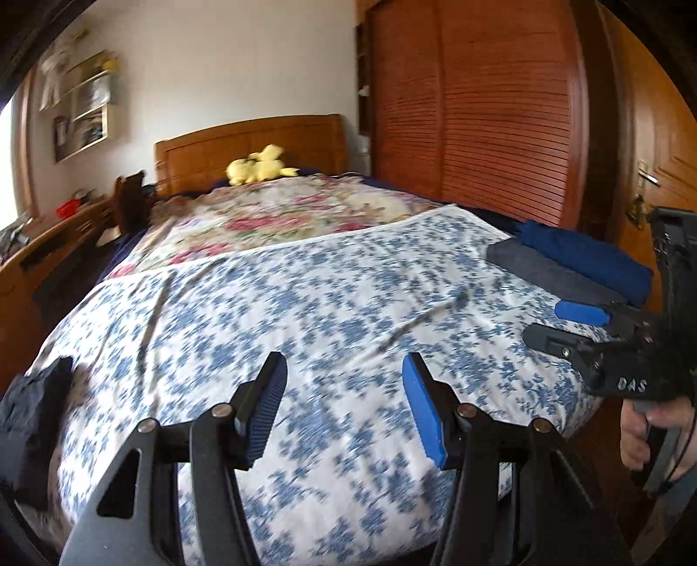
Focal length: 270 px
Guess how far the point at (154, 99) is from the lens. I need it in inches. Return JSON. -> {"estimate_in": 47.3}
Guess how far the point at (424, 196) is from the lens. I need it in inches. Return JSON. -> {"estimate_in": 52.2}
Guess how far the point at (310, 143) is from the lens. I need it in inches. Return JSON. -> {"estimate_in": 70.7}
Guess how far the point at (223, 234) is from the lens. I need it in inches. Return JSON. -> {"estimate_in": 36.9}
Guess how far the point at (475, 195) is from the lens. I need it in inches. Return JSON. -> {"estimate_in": 38.6}
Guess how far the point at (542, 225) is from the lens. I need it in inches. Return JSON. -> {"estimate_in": 17.9}
